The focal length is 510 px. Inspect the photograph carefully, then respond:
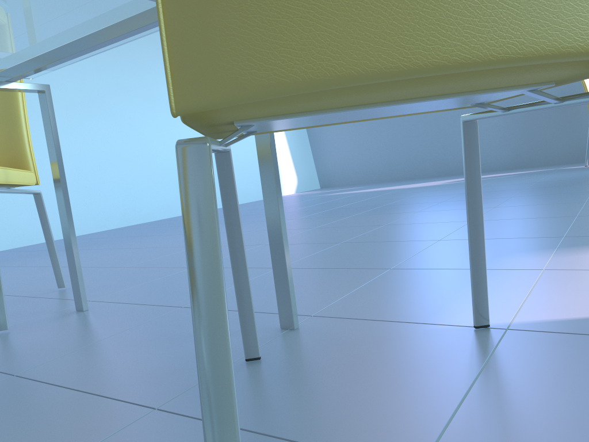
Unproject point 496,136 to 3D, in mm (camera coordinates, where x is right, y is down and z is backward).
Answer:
(1955, -815, -4932)

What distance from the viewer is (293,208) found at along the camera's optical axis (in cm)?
367

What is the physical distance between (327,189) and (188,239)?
5440mm

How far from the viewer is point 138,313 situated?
45.9 inches

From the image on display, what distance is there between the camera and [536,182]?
324 cm

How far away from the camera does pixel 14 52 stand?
39.6 inches

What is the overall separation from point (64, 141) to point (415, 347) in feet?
11.3

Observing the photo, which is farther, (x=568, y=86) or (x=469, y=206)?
(x=568, y=86)

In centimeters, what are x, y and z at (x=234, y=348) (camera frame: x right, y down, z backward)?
(-10, 21, -85)

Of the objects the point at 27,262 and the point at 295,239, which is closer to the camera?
the point at 295,239

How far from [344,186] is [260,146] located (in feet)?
16.3

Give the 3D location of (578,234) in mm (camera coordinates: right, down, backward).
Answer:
(794, 38, -1427)

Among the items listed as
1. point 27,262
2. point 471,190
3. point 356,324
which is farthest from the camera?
point 27,262

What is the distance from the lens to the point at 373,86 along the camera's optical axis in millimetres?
368

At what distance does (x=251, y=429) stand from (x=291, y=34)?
43cm

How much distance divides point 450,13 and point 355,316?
0.68m

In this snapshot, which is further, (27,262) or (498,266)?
(27,262)

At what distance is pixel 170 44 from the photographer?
0.34 meters

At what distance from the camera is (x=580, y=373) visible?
61 cm

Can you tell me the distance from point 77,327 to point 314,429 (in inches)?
29.3

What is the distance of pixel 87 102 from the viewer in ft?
12.3

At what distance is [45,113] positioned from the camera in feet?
3.99

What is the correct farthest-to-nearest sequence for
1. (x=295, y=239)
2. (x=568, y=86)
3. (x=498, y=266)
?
(x=568, y=86) → (x=295, y=239) → (x=498, y=266)
